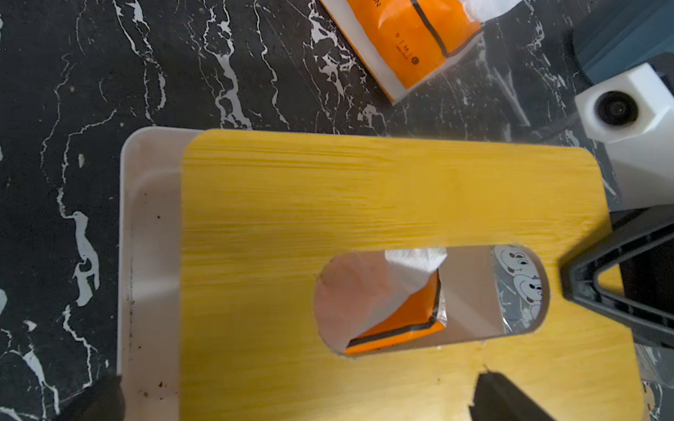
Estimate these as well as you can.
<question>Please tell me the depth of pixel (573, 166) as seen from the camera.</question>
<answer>roughly 197 mm</answer>
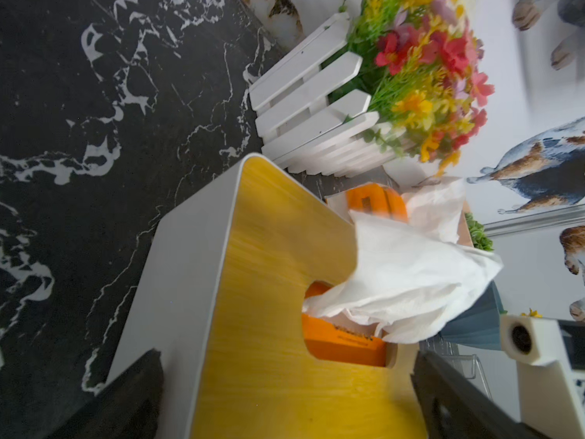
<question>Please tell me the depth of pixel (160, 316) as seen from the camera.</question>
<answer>roughly 120 mm</answer>
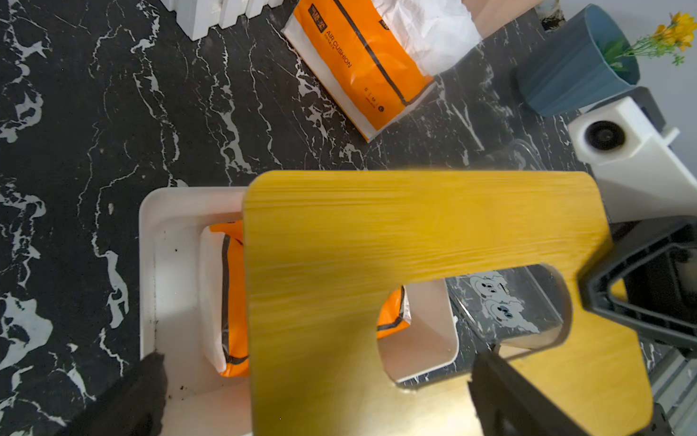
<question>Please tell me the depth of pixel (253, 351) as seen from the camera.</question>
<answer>roughly 105 mm</answer>
